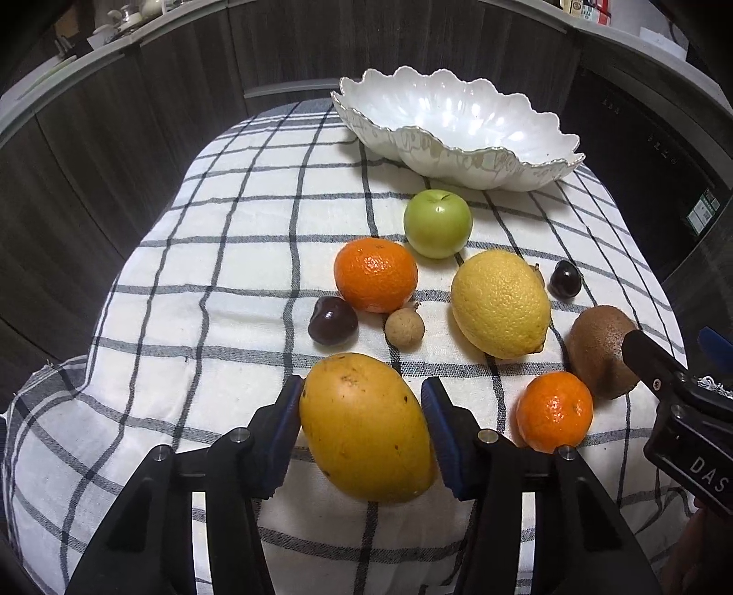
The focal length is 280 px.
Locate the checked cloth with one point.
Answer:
(238, 256)

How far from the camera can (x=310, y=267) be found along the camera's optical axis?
0.192 m

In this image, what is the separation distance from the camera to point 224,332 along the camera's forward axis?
16.4 centimetres

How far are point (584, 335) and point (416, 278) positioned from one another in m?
0.113

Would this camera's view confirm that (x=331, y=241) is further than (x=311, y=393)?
Yes

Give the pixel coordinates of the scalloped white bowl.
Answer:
(540, 161)

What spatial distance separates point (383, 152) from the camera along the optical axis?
0.227 m

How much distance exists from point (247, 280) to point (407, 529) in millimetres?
184

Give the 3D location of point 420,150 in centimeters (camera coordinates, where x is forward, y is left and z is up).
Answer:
(18.8, -4.4, 12.4)

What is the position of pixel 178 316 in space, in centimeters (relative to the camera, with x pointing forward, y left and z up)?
(17.0, 13.2, -0.3)

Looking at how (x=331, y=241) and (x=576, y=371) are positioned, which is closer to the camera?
(x=576, y=371)

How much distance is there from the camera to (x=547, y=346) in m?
0.160

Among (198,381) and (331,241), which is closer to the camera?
(198,381)

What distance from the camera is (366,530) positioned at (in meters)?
0.109

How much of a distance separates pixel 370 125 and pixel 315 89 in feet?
2.246

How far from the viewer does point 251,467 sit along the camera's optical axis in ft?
0.208

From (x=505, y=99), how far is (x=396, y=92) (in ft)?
0.532

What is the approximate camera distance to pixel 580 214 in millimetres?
238

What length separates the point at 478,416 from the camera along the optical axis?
0.458ft
